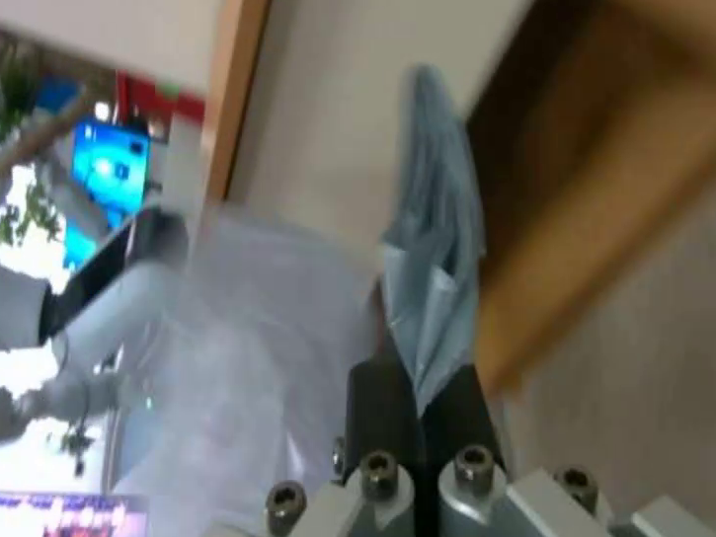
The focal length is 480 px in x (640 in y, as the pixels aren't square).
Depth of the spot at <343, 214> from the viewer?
about 422 millimetres
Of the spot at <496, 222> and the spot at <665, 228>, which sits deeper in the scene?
the spot at <496, 222>
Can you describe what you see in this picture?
Your black gripper fingers are holding a crumpled grey-blue piece of thin material, with translucent plastic, wooden edges, a robot arm and bright screens blurred behind it.
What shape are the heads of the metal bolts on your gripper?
Round, with a recessed socket
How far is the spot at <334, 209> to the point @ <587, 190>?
about 276 millimetres
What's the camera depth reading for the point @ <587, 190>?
about 500 millimetres
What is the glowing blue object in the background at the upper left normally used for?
Displaying images or information
